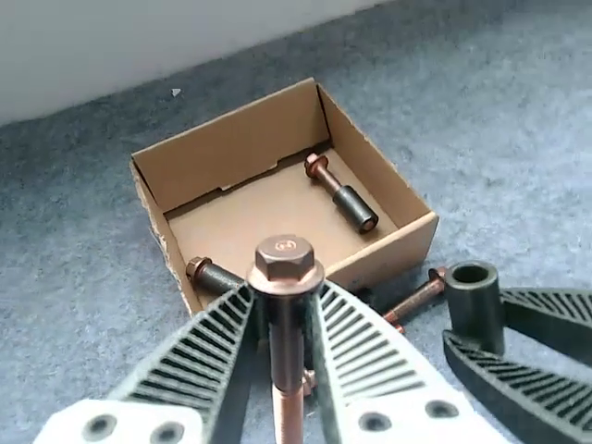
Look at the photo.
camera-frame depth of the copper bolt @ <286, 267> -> 11.4 cm.
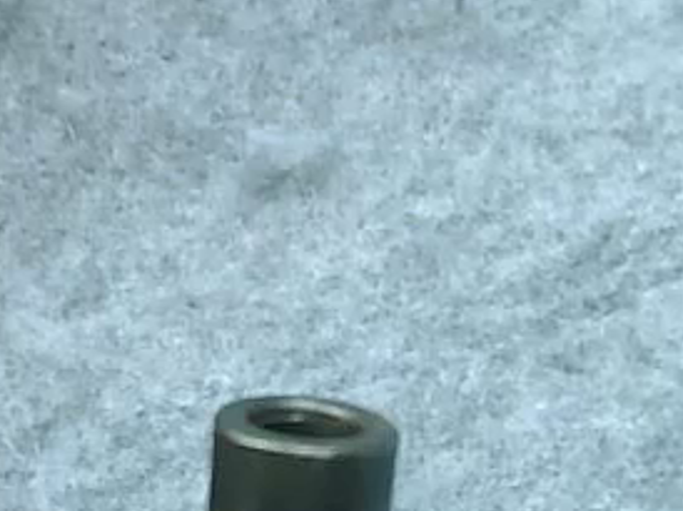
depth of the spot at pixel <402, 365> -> 17.5 cm.
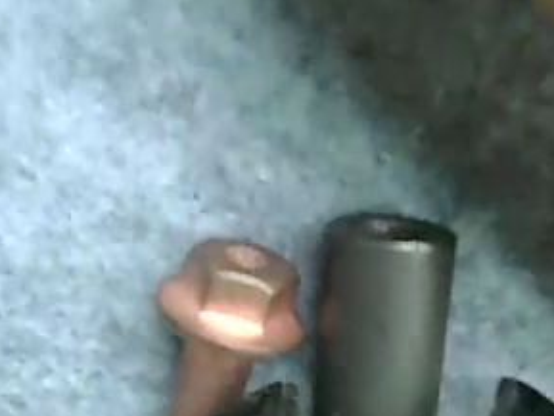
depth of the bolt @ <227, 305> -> 11.1 cm.
